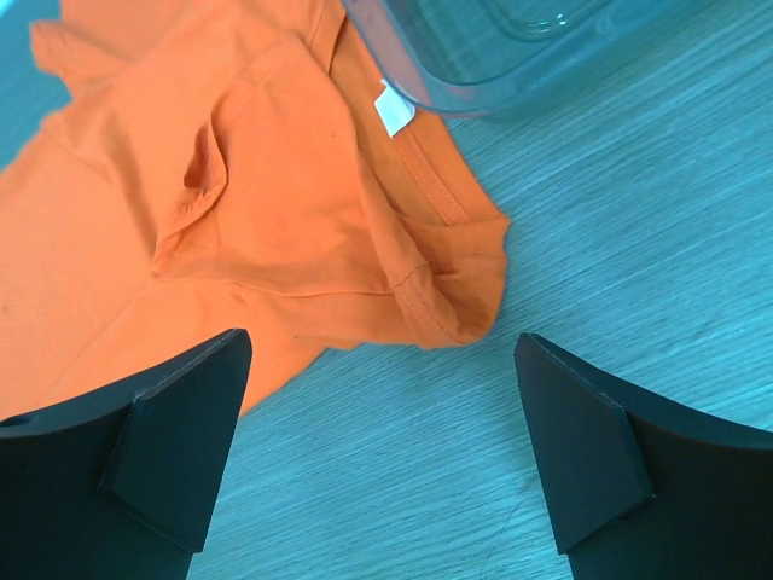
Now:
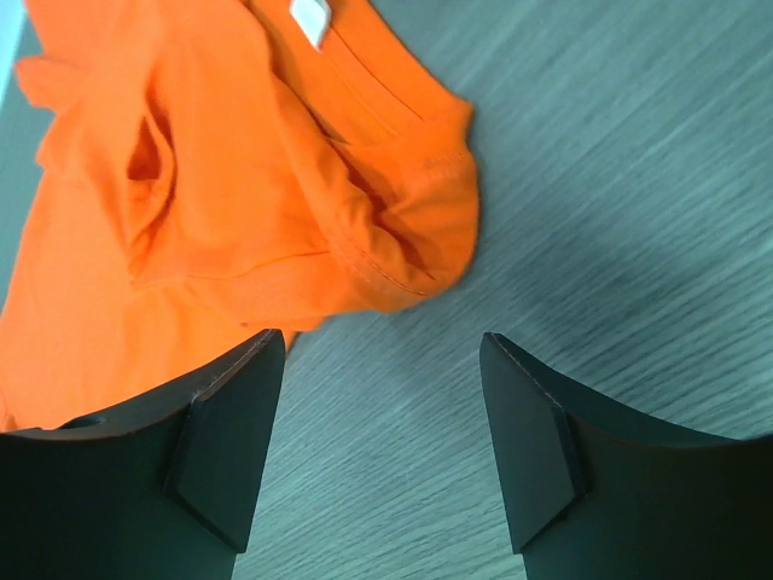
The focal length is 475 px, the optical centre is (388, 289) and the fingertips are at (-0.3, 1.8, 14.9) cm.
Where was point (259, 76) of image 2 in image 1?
[339, 142]
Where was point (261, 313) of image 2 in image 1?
[319, 331]
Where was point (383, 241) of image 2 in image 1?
[443, 302]
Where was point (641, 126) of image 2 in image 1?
[615, 266]
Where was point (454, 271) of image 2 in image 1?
[484, 331]
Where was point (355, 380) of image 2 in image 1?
[372, 392]
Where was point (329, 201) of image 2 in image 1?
[403, 262]
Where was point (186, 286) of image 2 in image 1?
[233, 293]
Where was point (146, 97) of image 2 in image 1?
[211, 118]
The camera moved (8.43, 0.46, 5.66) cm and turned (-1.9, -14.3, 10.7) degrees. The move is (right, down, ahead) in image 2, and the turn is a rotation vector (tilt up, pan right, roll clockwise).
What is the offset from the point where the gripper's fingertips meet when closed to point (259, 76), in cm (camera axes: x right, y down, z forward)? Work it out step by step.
Same point in image 1: (339, 142)
Lens distortion: small
With the camera's turn undone = (339, 142) rotated by (1.9, 14.3, -10.7) degrees = (429, 126)
Parallax in x = 429 − 259 = 170 px
Pixels from centre = 429 − 388 = 41 px
Depth = (focal length × move right − pixels from centre × move ahead) ÷ parallax = (475 × 8.43 − 41 × 5.66) ÷ 170 = (4004.25 − 232.06) ÷ 170 = 3772.19 ÷ 170 = 22.2 cm
Right of the camera = (x − centre x) × depth ÷ focal length = (259 − 388) × 22.2 ÷ 475 = -6.0 cm
Down from the camera = (y − centre y) × depth ÷ focal length = (76 − 289) × 22.2 ÷ 475 = -10.0 cm
Offset = (right, down, depth) − fingertips = (-6.0, -10.0, 22.2) − (-0.3, 1.8, 14.9) = (-5.7, -11.8, 7.3) cm
Would closing now pinch that exact spot? no
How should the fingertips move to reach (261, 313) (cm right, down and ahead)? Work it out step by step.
Same point in image 1: (319, 331)
Lens distortion: small
With the camera's turn undone = (319, 331) rotated by (1.9, 14.3, -10.7) degrees = (445, 316)
Parallax in x = 445 − 261 = 184 px
Pixels from centre = 445 − 388 = 57 px
Depth = (focal length × move right − pixels from centre × move ahead) ÷ parallax = (475 × 8.43 − 57 × 5.66) ÷ 184 = (4004.25 − 322.62) ÷ 184 = 3681.63 ÷ 184 = 20.0 cm
Right of the camera = (x − centre x) × depth ÷ focal length = (261 − 388) × 20.0 ÷ 475 = -5.3 cm
Down from the camera = (y − centre y) × depth ÷ focal length = (313 − 289) × 20.0 ÷ 475 = 1.0 cm
Offset = (right, down, depth) − fingertips = (-5.3, 1.0, 20.0) − (-0.3, 1.8, 14.9) = (-5.0, -0.8, 5.1) cm
Would closing now pinch that exact spot? no
